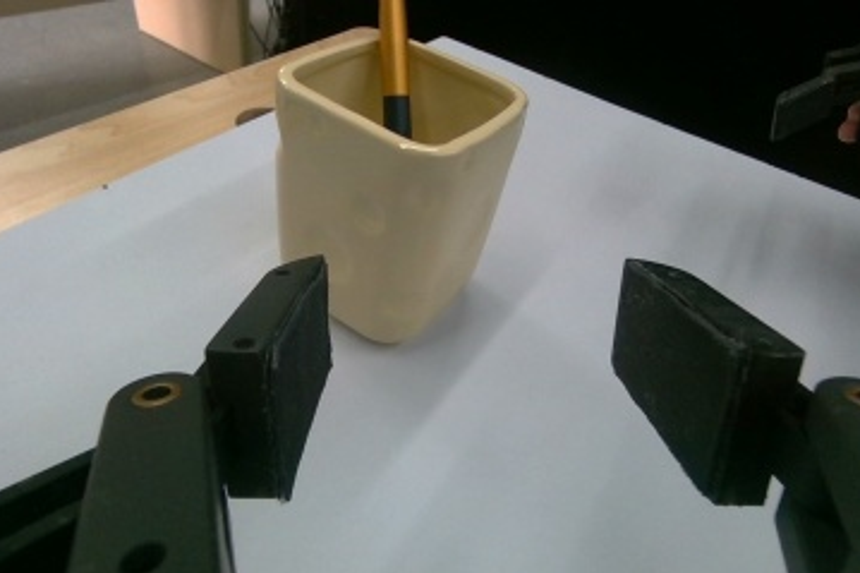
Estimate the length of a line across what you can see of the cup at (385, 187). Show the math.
Real span ≈ 9.5 cm
Opposite edges: (278, 153), (490, 222)
Apparent span = √((490 − 278)² + (222 − 153)²) = 223 px
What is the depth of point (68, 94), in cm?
155.9
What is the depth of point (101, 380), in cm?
21.3
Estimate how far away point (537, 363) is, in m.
0.259
